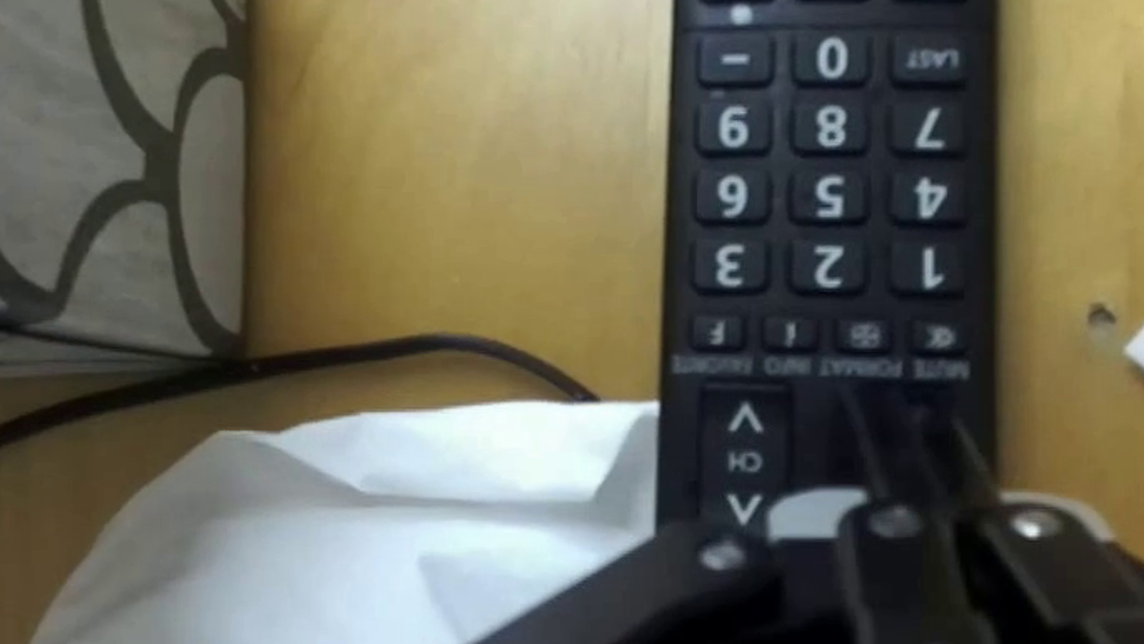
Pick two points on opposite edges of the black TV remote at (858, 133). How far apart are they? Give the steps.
Physical span ≈ 4.9 cm
Edge pixels: (673, 132), (995, 134)
Apparent span = √((995 − 673)² + (134 − 132)²) = 322 px
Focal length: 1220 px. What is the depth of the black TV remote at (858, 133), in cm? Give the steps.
Distance from the camera = focal length × physical span ÷ apparent span = 1220 × 4.9 ÷ 322 = 18.6 cm
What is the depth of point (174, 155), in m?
0.19
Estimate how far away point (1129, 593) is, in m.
0.11
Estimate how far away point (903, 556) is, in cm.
12.1
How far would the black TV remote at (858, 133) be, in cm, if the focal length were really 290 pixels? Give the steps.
Distance from the camera = focal length × physical span ÷ apparent span = 290 × 4.9 ÷ 322 = 4.4 cm
